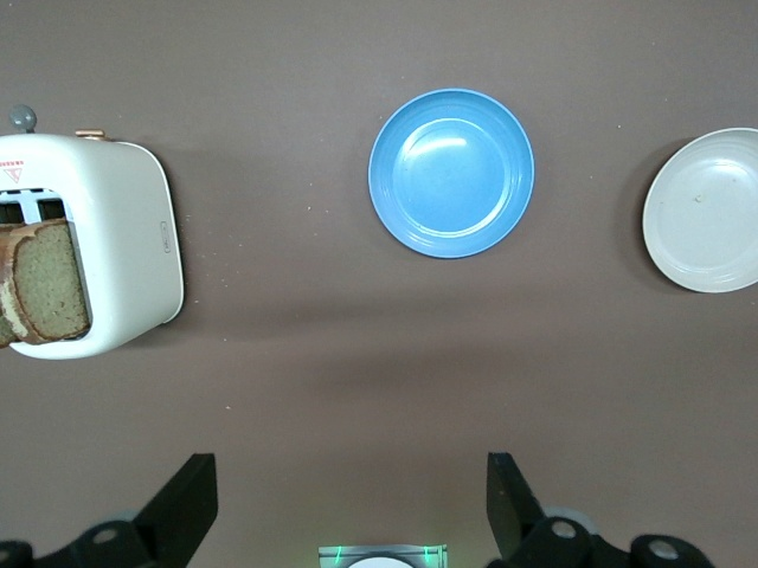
Tell me the horizontal and vertical moves to align the end effector with the slice at (x=43, y=304). (in centimetres) -> left 29 centimetres, up 3 centimetres
From the wrist camera, does the white toaster at (x=109, y=186) show up left or right of the gripper? -> left
Along the approach vector, what's the offset from the TCP to the white toaster at (x=109, y=186) in centimetres? -> 31 centimetres
how far ahead of the gripper tips is the slice at (x=43, y=304) along its axis
(in centimetres) -> 24 centimetres
